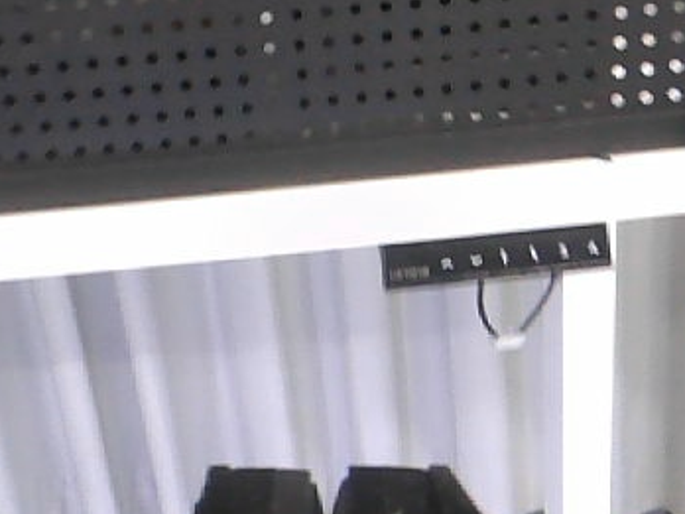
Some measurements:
[request] Depth to the surface at <353, 125>, please. Give it in cm. A rough figure will do. Spell it out.
[reply] fifty-six centimetres
[request] Depth to the surface at <221, 371>, please. Give it in cm. A rough figure will do. Spell it out.
[reply] one hundred thirty-four centimetres
[request] Depth to the surface at <465, 420>, please. Give it in cm. A rough figure will do. Spell it out.
[reply] one hundred thirty-five centimetres
[request] Depth to the surface at <26, 446>, please. Give it in cm. A rough figure will do. Spell it out.
[reply] one hundred thirty-nine centimetres
[request] Depth to the surface at <290, 349>, please. Give it in cm. A rough figure will do. Spell it out.
[reply] one hundred thirty-one centimetres
[request] Depth to the surface at <483, 463>, please. Give it in cm. A rough figure will do. Spell it out.
[reply] one hundred thirty-eight centimetres
